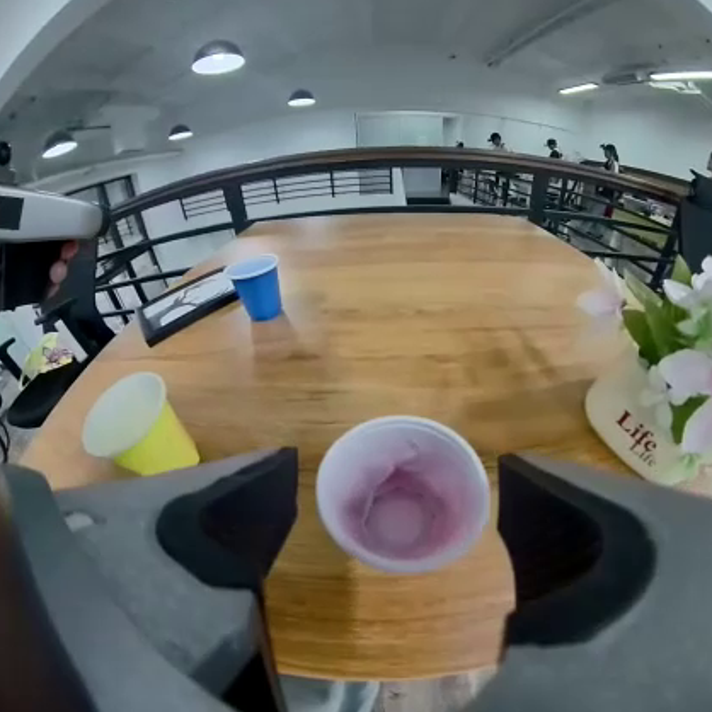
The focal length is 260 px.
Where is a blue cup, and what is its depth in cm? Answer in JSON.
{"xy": [256, 280], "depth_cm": 30.4}
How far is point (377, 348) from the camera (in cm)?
29.6
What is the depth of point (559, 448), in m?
0.187
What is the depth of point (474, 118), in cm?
445.3
